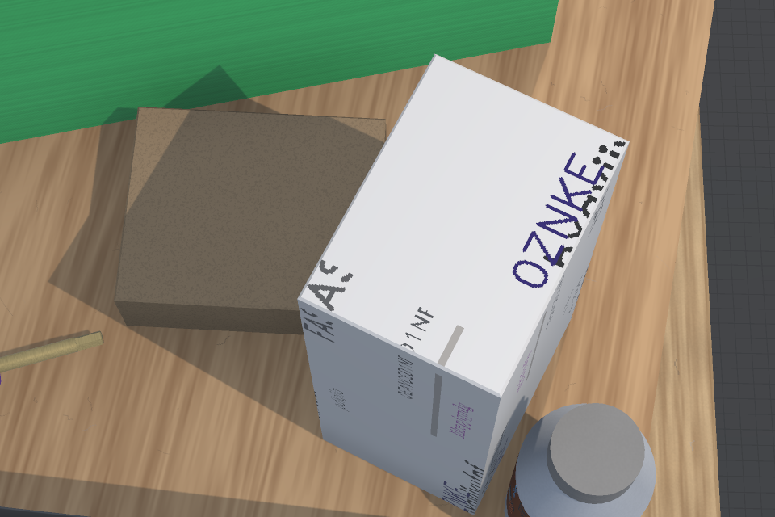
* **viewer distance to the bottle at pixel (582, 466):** 0.497 meters
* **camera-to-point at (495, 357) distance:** 0.440 meters
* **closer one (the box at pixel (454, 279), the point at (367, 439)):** The box at pixel (454, 279)
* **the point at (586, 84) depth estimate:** 0.655 meters
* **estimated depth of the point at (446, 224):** 0.454 meters
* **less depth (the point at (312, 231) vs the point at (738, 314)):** The point at (312, 231)
